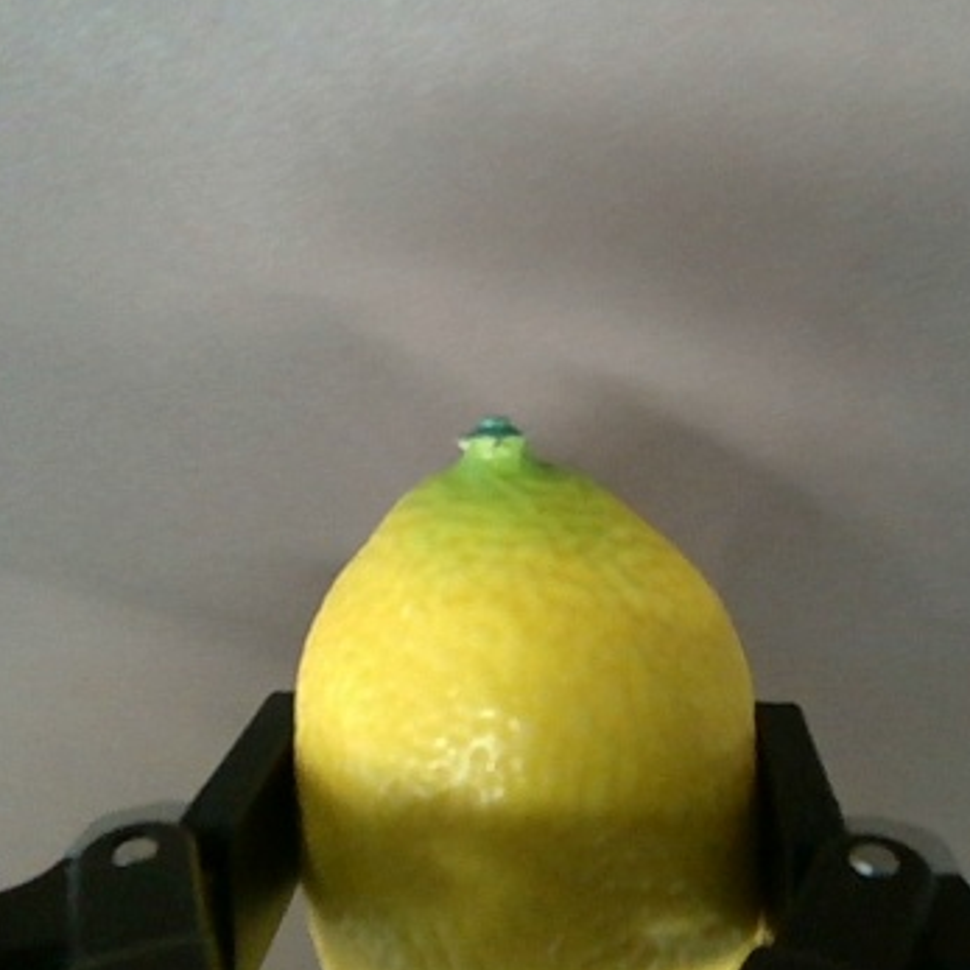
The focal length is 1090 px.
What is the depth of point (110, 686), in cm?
20.2
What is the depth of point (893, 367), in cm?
18.5
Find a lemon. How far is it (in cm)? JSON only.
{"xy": [526, 691], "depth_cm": 11.6}
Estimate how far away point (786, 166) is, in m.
0.177
